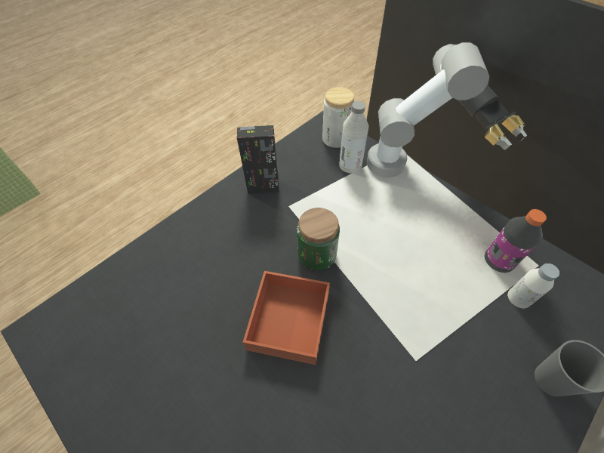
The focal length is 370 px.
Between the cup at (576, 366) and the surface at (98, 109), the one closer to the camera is the cup at (576, 366).
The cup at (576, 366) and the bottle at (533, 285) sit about 15 centimeters from each other.
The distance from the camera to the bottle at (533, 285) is 69 centimeters.
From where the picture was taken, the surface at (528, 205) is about 113 centimeters away.
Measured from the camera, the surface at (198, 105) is 237 centimeters away.
